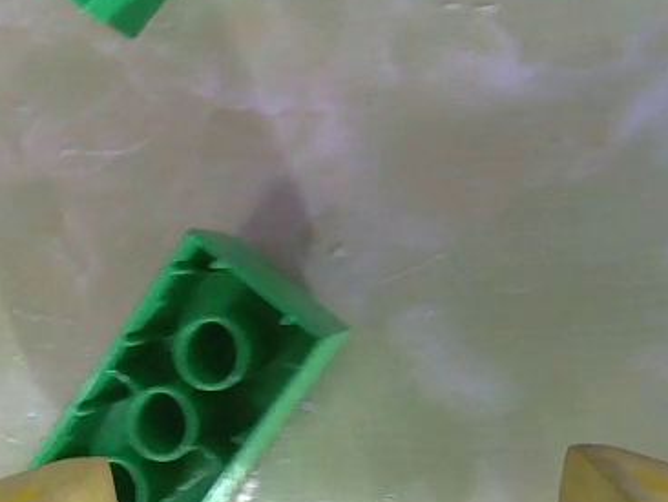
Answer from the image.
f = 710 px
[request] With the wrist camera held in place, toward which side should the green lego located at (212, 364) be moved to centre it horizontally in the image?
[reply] Right.
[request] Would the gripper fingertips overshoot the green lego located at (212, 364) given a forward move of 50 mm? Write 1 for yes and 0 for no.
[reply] 1
